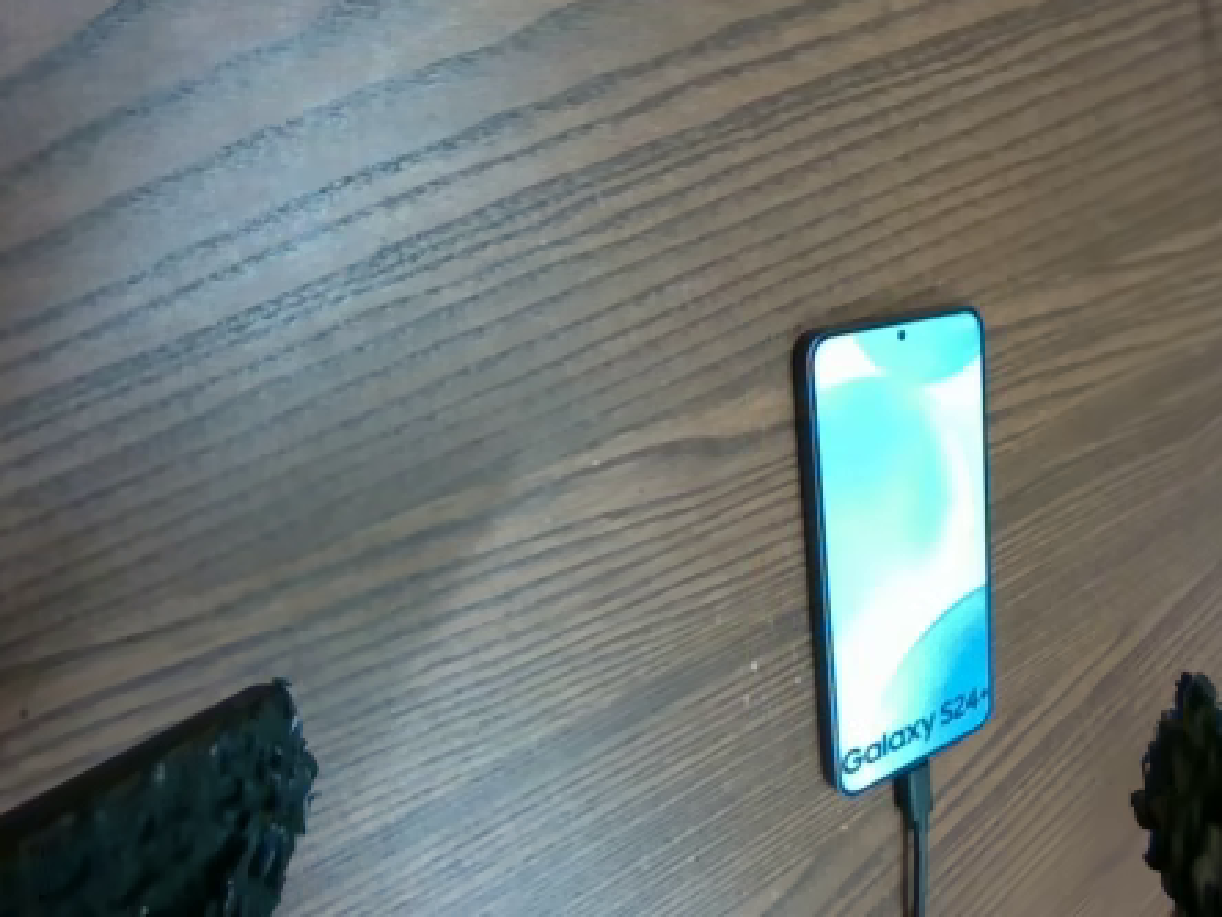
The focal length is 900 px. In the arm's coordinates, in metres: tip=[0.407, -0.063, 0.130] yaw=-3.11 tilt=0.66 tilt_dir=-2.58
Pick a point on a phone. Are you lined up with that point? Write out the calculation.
Phone: at (893, 375)
Going straight down, the gripper lands at: (406, 493)
Offset right in the picture ≈ 0.147 m
Offset up in the picture ≈ 0.022 m
Picture right, in the arm's axes = (cos(yaw), sin(yaw)) = (cos(-3.11), sin(-3.11)) = (-1.000, -0.032)
Picture up, in the arm's axes = (-sin(yaw), cos(yaw)) = (0.032, -1.000)
Move = offset right × picture right + offset up × picture up = 0.147 × (-1.000, -0.032) + 0.022 × (0.032, -1.000) = (-0.146, -0.027) m
New position = tip + move = (0.407, -0.063) + (-0.146, -0.027) = (0.261, -0.090) m
Length of the move = √((-0.146)² + (-0.027)²) = 0.148 m
Lined up (within 0.02 m)? 0.148 ≥ 0.02, so no
